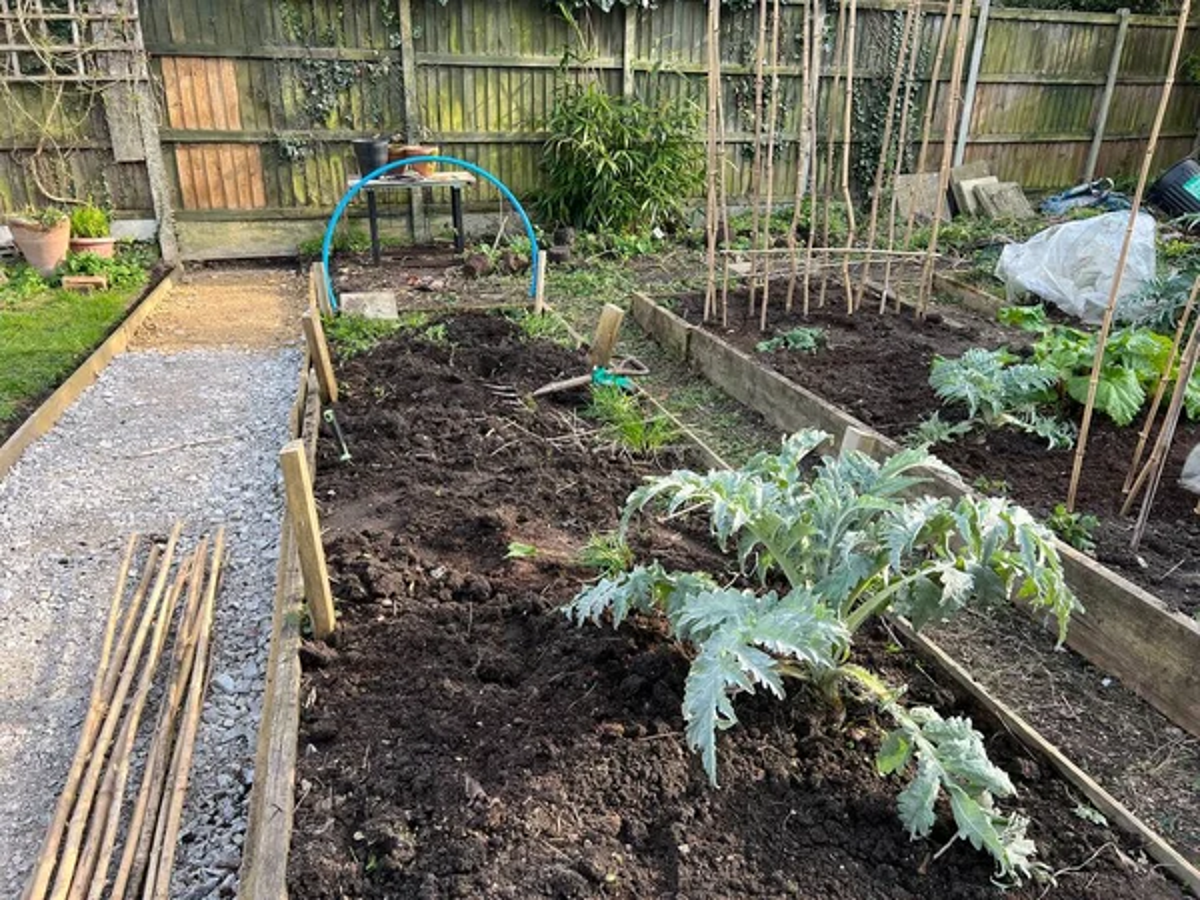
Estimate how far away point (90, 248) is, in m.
7.49
